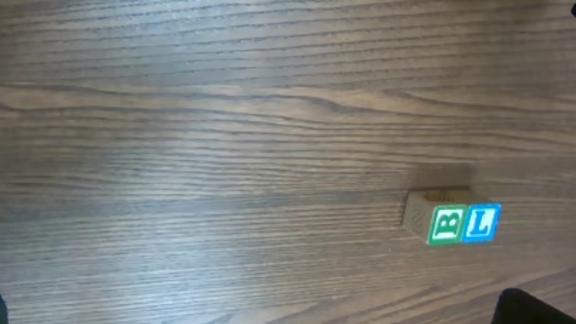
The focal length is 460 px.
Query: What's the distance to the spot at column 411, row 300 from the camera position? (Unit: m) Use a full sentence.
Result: The depth at the spot at column 411, row 300 is 0.400 m.
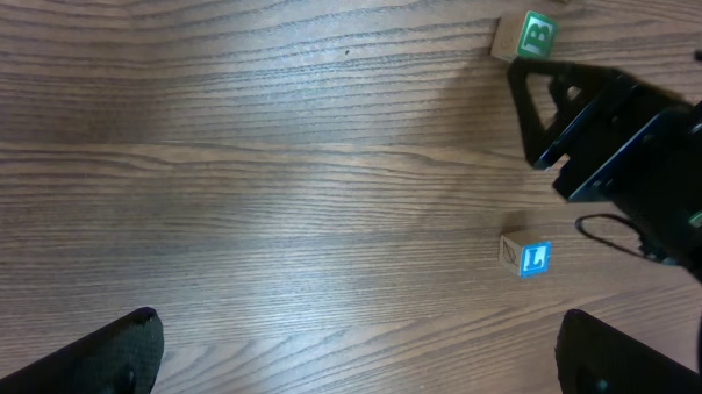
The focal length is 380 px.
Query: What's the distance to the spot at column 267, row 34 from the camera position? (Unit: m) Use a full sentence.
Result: The depth at the spot at column 267, row 34 is 0.248 m.
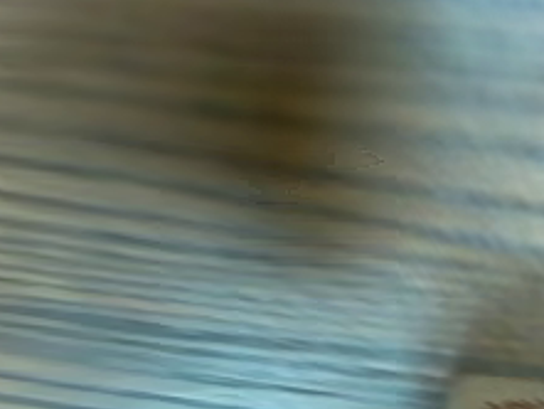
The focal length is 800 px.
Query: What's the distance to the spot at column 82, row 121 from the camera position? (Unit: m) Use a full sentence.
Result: The depth at the spot at column 82, row 121 is 0.125 m.
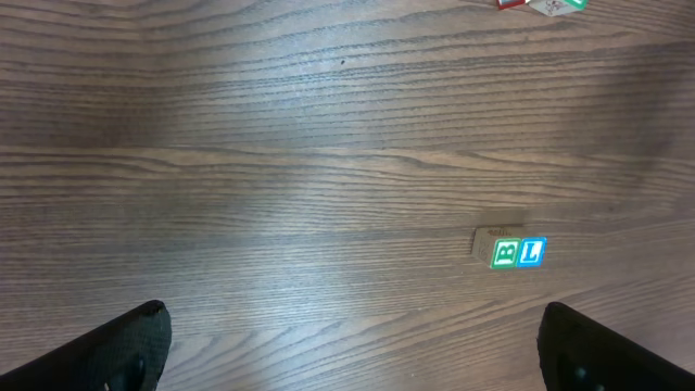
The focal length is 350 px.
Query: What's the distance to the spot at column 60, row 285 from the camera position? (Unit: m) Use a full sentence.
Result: The depth at the spot at column 60, row 285 is 0.251 m.
